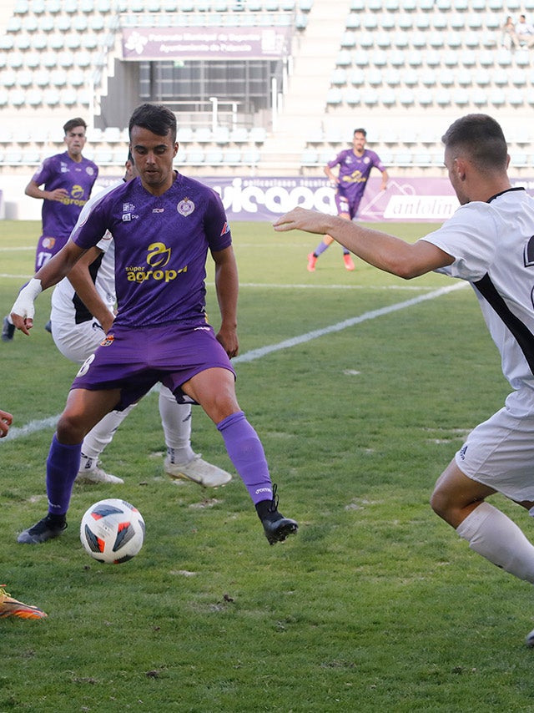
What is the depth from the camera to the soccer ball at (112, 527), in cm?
521.9
